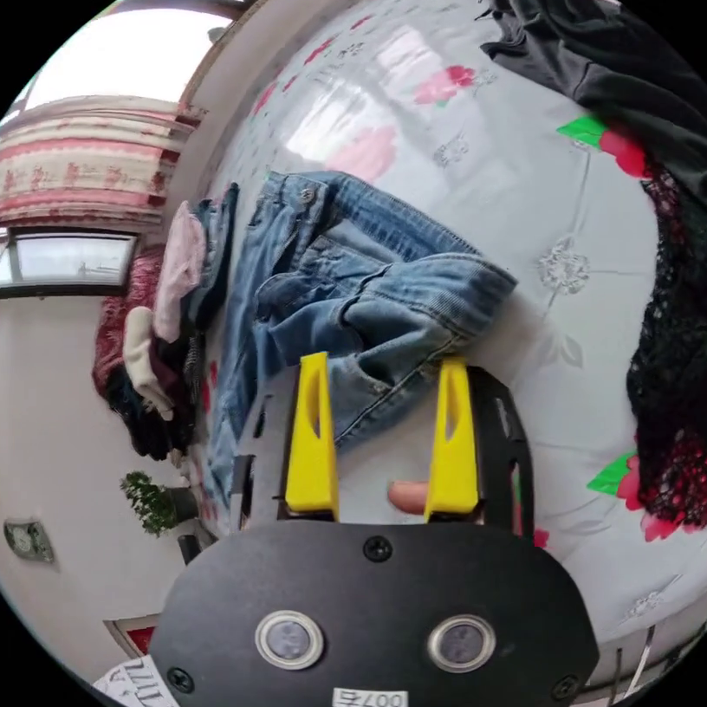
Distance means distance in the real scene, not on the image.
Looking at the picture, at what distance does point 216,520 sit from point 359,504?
974 millimetres

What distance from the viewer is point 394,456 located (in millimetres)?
198

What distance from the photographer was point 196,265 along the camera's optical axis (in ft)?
1.467

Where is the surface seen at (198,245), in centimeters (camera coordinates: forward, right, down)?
(46.6, -35.7, -24.7)

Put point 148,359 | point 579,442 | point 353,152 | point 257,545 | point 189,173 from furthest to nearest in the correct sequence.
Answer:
point 189,173 → point 148,359 → point 353,152 → point 579,442 → point 257,545

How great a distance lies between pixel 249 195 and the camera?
505 millimetres

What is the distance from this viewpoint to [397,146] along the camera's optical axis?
204 mm

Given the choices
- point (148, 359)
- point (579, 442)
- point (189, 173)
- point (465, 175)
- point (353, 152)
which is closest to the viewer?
point (579, 442)

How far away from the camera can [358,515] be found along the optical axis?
0.223 m

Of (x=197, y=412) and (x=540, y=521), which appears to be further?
(x=197, y=412)

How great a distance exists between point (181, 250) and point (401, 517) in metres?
0.623

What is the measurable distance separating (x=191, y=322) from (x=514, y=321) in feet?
2.408

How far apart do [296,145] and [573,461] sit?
58.7 cm

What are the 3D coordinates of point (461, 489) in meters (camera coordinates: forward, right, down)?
(0.059, 0.030, 0.039)

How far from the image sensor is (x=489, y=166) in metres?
0.142

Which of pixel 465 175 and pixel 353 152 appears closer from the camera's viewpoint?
pixel 465 175

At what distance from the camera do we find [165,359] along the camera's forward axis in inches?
25.77

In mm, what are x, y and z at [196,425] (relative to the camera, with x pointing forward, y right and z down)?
(855, -647, 288)

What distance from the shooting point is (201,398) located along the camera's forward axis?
75.3cm

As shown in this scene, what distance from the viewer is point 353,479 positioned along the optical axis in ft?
0.749

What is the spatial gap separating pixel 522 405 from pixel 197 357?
2.730 feet

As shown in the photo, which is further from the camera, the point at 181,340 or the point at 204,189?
the point at 204,189

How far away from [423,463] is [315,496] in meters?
0.144
